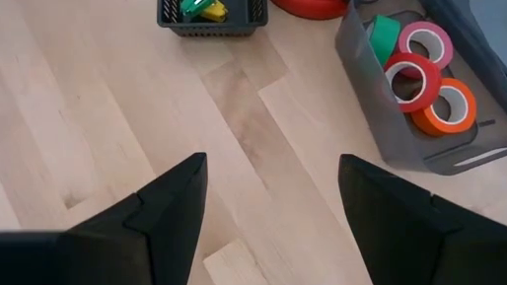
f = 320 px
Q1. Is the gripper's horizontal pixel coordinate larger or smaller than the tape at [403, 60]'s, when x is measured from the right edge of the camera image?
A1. larger

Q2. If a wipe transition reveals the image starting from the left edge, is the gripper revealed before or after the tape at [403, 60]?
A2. before

